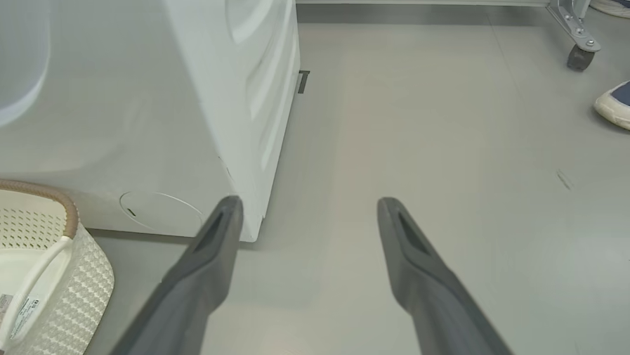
**Question:** What's the range from the camera to pixel [302, 338], in m? Roughly is fine.
**Answer:** 0.41 meters

**Question:** Which sits further from the lens, pixel [194, 96] or pixel [334, 348]?
**Answer:** Pixel [334, 348]

**Question:** So how far is pixel [184, 94] from pixel [610, 184], in m? Roughly is fine.
**Answer:** 0.64 meters

**Question:** Tell me the distance from the viewpoint to pixel [184, 94]. Use m. Roughly is fine.
**Answer:** 0.27 meters

**Question:** I'd like to know the distance between pixel [302, 338] and pixel [271, 23]. Use m. Roughly is fine.
**Answer:** 0.41 meters

